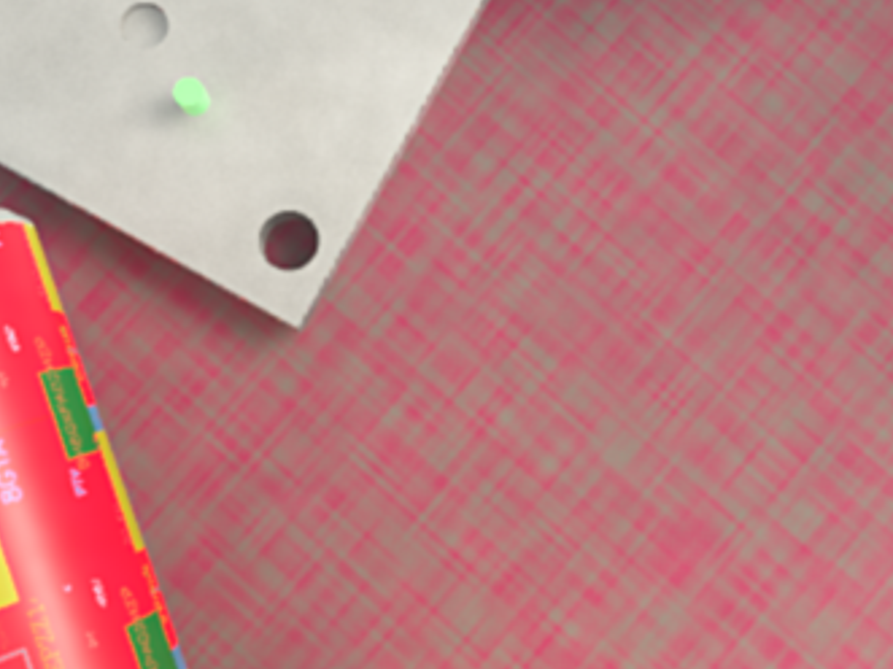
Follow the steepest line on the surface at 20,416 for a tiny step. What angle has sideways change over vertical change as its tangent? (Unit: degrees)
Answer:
48°
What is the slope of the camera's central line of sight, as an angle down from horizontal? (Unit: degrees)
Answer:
86°
